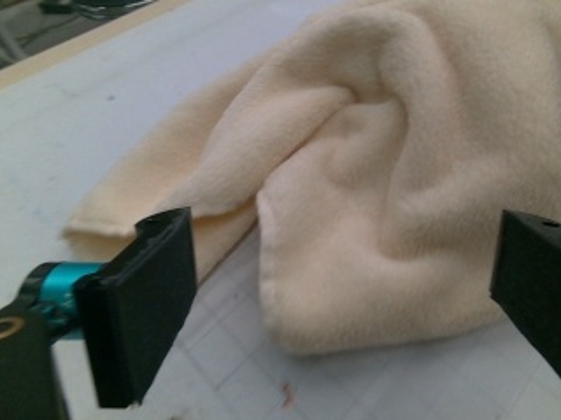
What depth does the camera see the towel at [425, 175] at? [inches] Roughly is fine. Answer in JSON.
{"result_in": 6}
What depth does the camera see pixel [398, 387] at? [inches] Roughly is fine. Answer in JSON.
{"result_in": 6}
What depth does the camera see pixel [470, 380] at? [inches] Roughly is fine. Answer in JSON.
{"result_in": 6}
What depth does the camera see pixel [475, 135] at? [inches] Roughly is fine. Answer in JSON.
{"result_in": 6}
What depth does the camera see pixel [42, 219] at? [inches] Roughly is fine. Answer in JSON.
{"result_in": 10}
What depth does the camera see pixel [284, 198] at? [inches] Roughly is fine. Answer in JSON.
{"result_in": 7}
